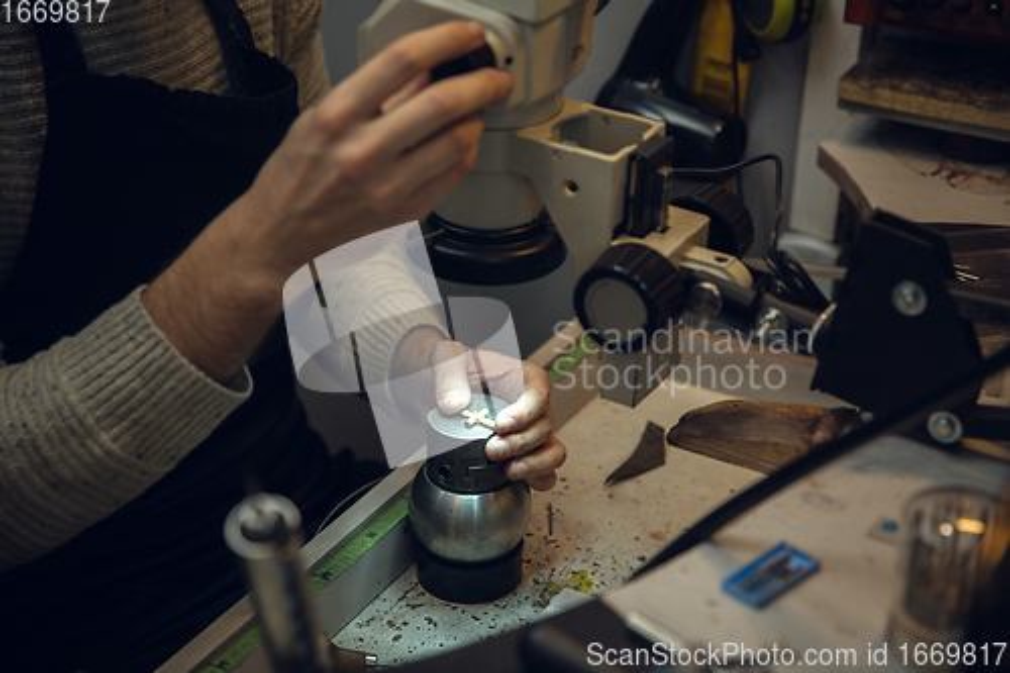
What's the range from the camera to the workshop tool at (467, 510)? About 90.1 cm.
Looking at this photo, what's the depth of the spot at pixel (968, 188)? About 125.2 cm.
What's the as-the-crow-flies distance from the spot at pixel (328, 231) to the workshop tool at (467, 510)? About 22.5 cm.
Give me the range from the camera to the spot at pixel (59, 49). About 94.9 cm.
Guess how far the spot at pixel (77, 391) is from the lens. About 87.6 cm.
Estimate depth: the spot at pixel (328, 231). About 79.2 cm.
